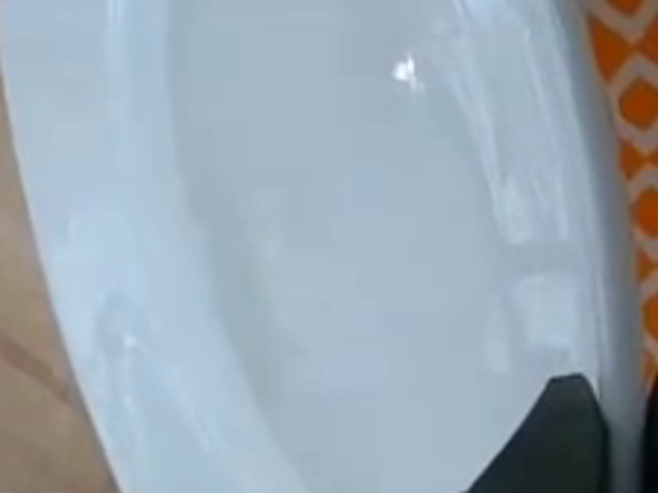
How far is the point at 145,280 from where the picture was taken?
0.236m

Work out how far the point at 13,344 is from the point at 127,171.
0.142m

Which is the far one, the point at 309,57 or the point at 98,289?
the point at 98,289

Compute the depth of the point at 13,344 in camera coordinates.
0.357m

Give the depth of the point at 315,130 relative to the camera.
0.190m

Depth to the point at 127,171, please.
0.239m

camera to the point at 386,145 distance pls
0.173m

